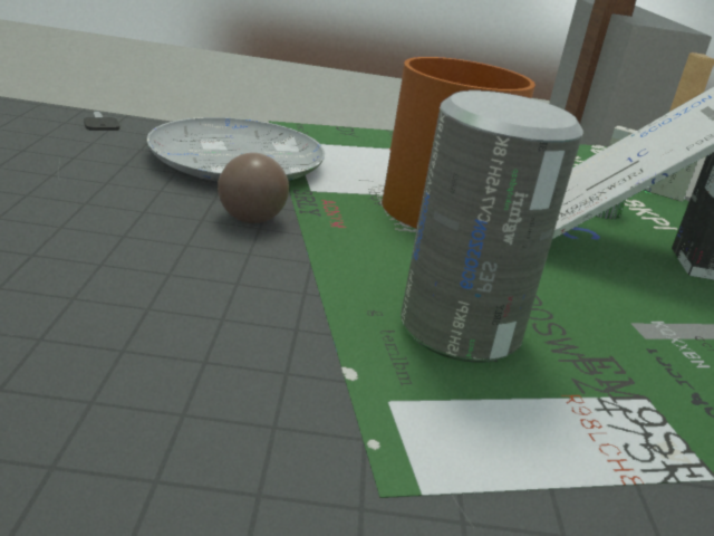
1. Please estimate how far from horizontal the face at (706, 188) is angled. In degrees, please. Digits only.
90
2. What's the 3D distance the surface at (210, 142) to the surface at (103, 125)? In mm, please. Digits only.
93
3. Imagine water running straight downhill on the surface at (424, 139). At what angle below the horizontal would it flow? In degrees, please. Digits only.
90
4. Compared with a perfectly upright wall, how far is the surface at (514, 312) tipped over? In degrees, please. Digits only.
0
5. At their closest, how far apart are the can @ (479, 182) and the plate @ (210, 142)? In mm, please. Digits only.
165
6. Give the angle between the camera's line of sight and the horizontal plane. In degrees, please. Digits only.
27
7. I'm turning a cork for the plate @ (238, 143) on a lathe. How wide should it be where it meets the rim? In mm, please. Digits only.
135
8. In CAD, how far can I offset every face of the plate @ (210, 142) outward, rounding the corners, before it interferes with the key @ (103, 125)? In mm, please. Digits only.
45
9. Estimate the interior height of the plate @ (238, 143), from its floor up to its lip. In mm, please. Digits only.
11
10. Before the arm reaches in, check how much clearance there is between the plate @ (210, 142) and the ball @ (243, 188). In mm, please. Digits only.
21
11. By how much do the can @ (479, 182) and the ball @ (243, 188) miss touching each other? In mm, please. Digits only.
112
